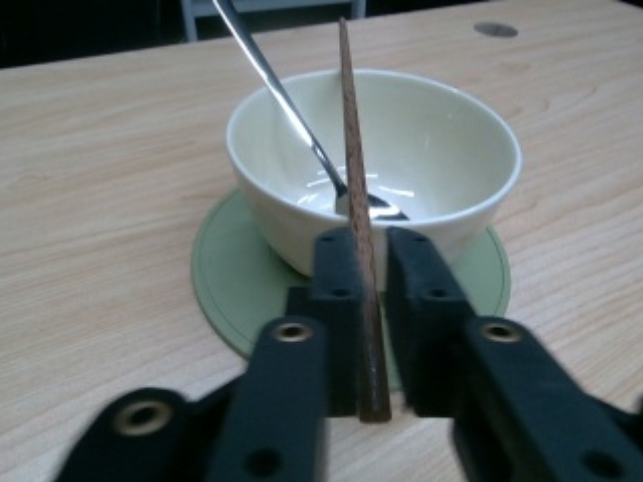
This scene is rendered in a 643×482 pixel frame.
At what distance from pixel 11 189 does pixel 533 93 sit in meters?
0.398

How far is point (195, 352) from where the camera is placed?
183 millimetres

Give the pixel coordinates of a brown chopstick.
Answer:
[356, 151]

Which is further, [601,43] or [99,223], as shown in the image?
[601,43]

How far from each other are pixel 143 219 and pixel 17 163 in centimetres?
10.5

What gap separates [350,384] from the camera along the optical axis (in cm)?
7.9

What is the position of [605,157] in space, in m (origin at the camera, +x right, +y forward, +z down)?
(0.202, 0.305, -0.059)

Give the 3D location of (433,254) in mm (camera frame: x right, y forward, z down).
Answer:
(23, 91, 3)

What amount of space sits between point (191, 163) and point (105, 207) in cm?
6.0

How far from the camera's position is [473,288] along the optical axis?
0.208m

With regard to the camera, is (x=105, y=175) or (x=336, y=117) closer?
(x=336, y=117)

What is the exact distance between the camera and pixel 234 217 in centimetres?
23.9

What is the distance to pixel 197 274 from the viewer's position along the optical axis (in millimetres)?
209

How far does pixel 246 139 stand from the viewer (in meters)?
0.192

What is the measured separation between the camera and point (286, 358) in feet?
0.210

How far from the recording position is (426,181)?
0.230 metres

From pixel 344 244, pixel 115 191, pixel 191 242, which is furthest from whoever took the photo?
pixel 115 191

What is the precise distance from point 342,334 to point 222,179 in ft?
0.690
